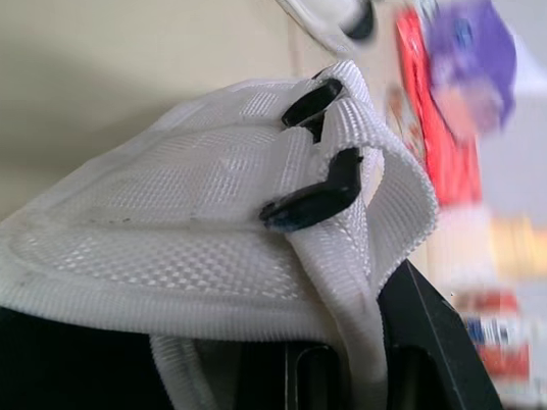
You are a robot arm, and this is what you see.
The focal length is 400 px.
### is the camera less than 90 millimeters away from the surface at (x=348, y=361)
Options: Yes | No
Yes

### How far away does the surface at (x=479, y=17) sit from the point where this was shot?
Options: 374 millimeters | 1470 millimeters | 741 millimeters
374 millimeters

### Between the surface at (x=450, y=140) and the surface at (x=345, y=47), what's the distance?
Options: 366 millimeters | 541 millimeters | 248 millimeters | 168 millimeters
168 millimeters

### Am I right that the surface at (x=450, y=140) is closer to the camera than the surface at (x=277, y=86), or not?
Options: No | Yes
No

